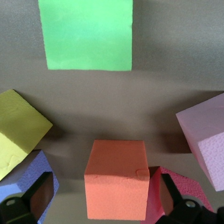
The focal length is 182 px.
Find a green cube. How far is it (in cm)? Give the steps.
Location: (88, 32)
Opposite edges: (43, 35), (131, 35)
Size in pixels = 131 - 43 = 88 px
Real size ≈ 5.9 cm
Depth = focal length * real size / size in pixels = 182 * 5.9 / 88 = 12.2 cm
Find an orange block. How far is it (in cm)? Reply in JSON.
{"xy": [116, 179], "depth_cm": 16.2}
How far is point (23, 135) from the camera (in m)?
0.167
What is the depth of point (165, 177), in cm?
14.1
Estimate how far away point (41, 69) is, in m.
0.189
